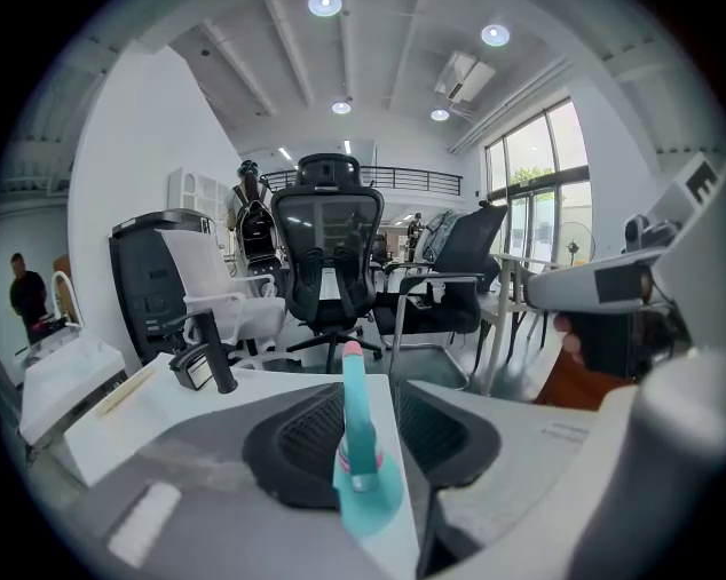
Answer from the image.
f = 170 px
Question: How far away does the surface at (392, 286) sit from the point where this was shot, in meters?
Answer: 1.144 m

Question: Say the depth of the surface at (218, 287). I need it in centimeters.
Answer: 78.6 cm

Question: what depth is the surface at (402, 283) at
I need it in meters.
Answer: 0.619 m

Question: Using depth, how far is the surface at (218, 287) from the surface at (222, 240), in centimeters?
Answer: 200.5 cm

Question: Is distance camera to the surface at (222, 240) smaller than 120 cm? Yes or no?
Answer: no

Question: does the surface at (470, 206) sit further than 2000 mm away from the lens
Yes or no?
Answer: yes

